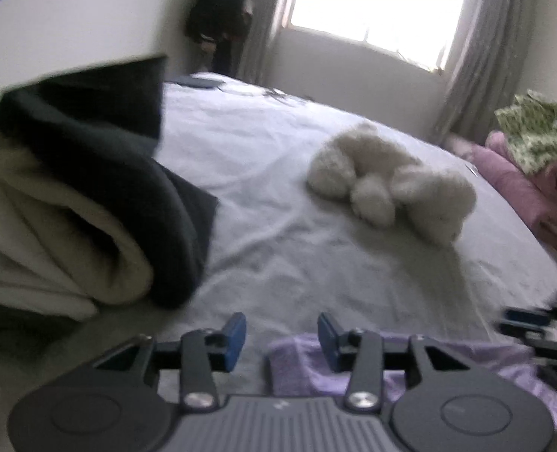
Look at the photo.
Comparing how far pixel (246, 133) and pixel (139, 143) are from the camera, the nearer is pixel (139, 143).
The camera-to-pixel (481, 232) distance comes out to 49cm.
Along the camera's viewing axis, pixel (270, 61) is 204cm out.
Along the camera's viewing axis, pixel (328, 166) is 42cm out.
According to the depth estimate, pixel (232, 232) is 29cm from the camera.
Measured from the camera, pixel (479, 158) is 102cm away.
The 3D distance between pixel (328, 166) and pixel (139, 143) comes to 30cm.
